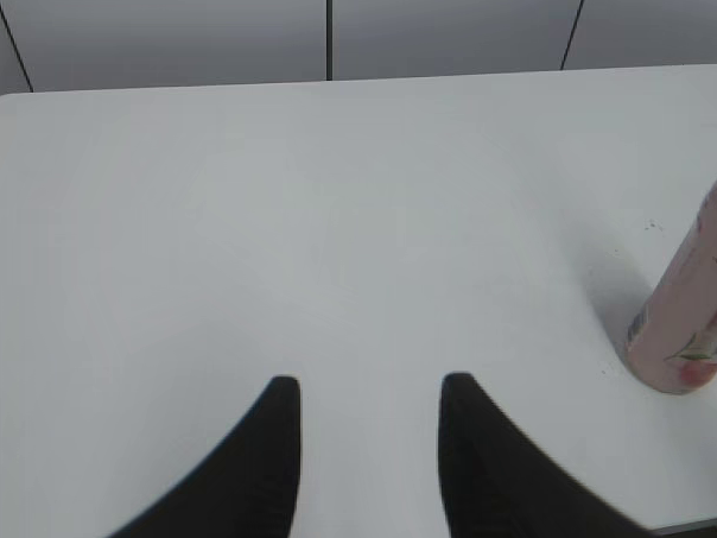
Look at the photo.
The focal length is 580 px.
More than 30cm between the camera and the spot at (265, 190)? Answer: yes
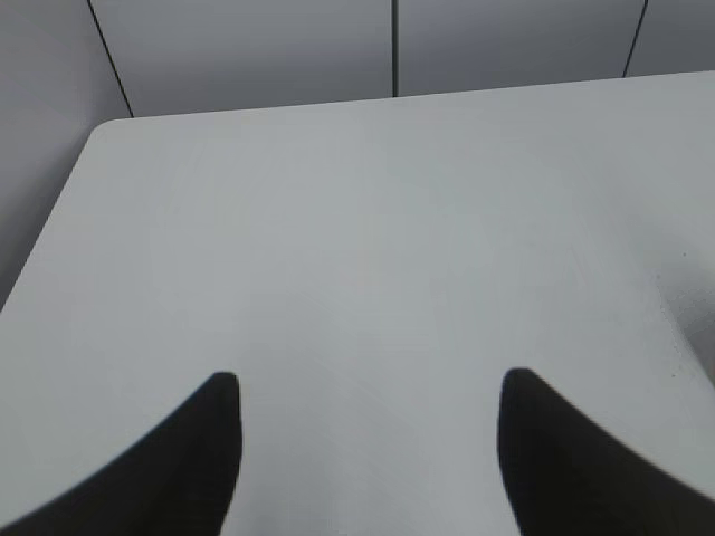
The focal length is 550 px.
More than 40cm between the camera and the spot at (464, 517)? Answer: no
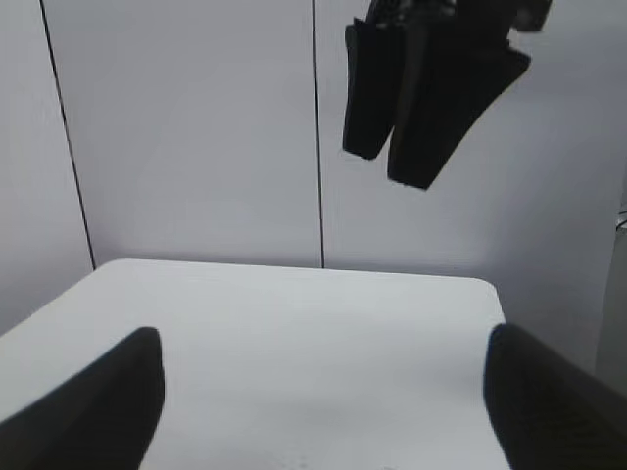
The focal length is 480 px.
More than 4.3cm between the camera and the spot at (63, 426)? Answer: yes
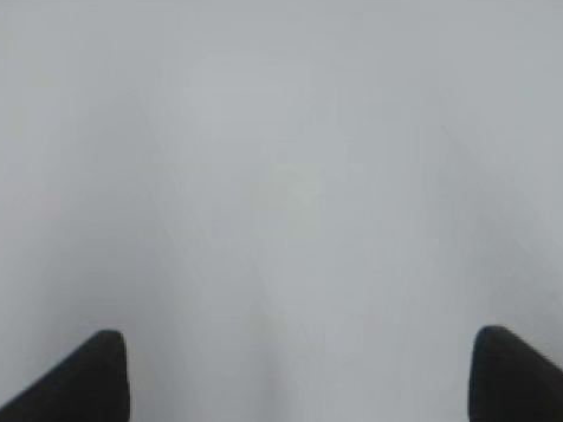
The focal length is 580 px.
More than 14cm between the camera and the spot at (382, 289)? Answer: yes
